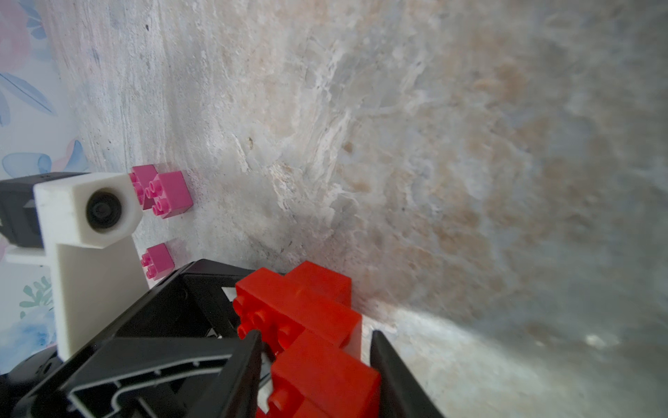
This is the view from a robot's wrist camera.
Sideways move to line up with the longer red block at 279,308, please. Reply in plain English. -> 1.7 cm left or so.
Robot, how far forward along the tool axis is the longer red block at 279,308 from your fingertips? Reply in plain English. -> 0.6 cm forward.
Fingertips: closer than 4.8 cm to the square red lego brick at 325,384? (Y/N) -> Y
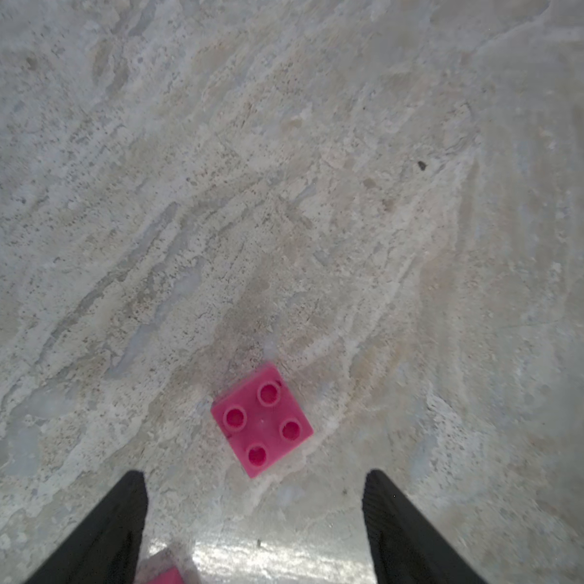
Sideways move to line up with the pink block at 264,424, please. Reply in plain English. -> 0.3 cm right or so.
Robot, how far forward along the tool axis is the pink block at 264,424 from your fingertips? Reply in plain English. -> 3.4 cm forward.
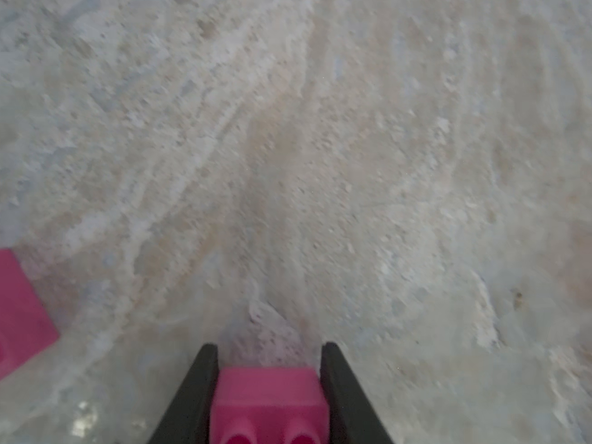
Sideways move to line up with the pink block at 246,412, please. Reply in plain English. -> 0.5 cm left or so.
